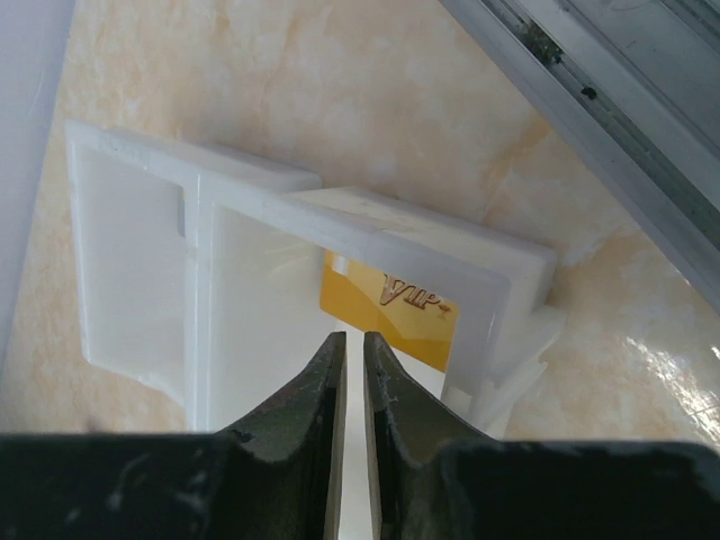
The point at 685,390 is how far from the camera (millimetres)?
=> About 161 mm.
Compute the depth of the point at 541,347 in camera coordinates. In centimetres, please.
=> Roughly 15.8 cm from the viewpoint.
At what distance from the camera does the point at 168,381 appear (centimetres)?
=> Somewhere near 31.6 cm.
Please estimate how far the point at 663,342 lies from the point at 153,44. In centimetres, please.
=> approx 33.5 cm
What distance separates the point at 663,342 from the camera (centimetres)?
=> I'd say 16.3 cm.
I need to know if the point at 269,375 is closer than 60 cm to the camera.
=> yes
